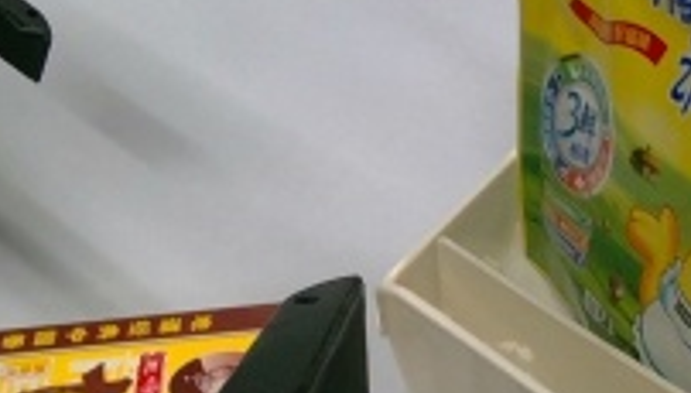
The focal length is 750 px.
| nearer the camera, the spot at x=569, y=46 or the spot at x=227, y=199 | the spot at x=569, y=46 |
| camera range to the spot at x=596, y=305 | 229 mm |
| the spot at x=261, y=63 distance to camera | 402 mm |
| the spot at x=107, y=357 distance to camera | 269 mm |
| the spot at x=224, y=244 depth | 326 mm |
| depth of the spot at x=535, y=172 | 258 mm |
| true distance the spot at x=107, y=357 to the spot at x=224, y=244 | 74 mm |
